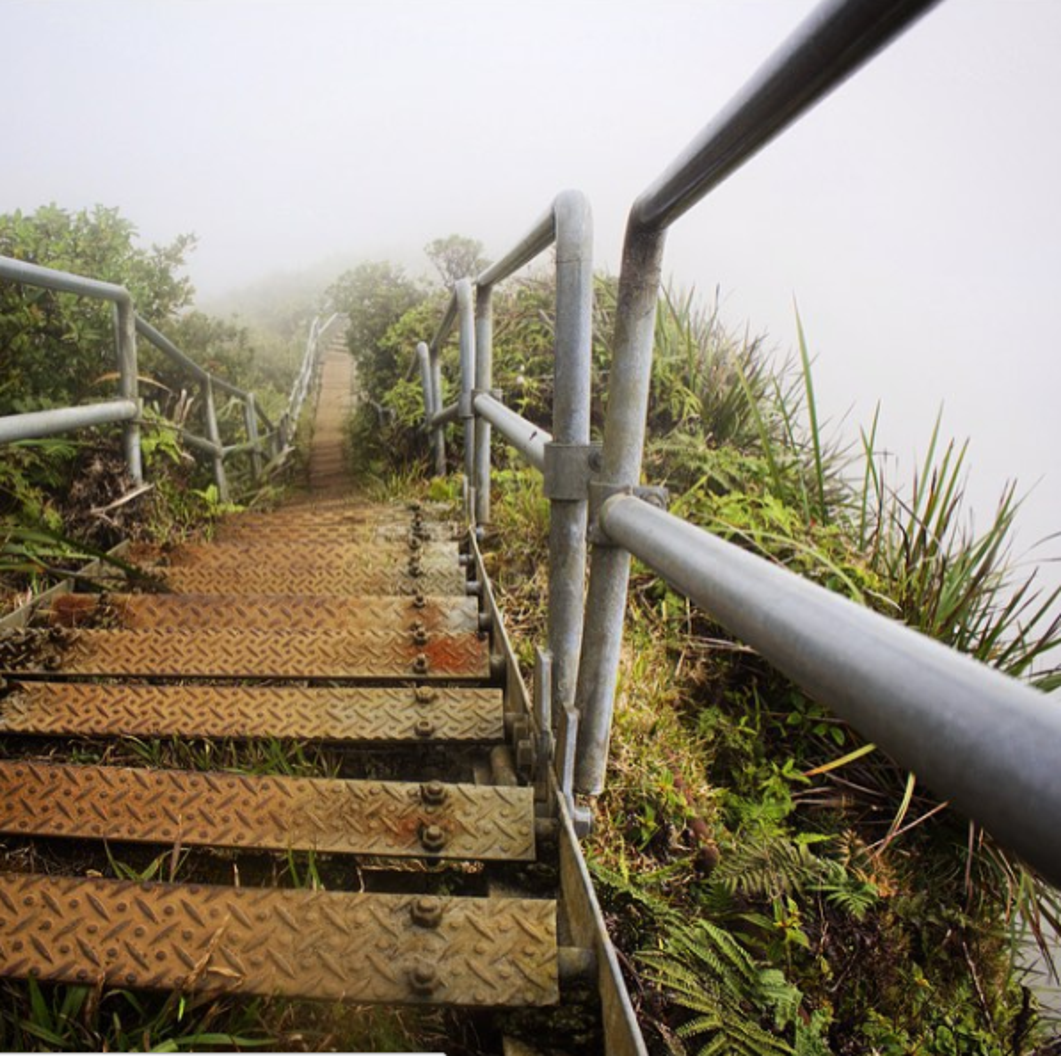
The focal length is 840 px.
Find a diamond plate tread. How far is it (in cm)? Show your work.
Pixel: (274, 655)
Edges: (0, 662), (487, 658)
Apparent size = √((487 - 0)² + (662 - 658)²) = 487 px
Actual size ≈ 48.2 cm
Distance = focal length · actual size / apparent size = 840 · 48.2 / 487 = 83.1 cm
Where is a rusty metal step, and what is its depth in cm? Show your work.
Pixel: (265, 612)
Edges: (41, 612), (475, 616)
Apparent size = √((475 - 41)² + (616 - 612)²) = 434 px
Actual size ≈ 46.8 cm
Distance = focal length · actual size / apparent size = 840 · 46.8 / 434 = 90.6 cm
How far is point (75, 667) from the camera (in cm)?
80.4
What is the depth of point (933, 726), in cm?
28.4
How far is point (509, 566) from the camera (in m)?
1.15
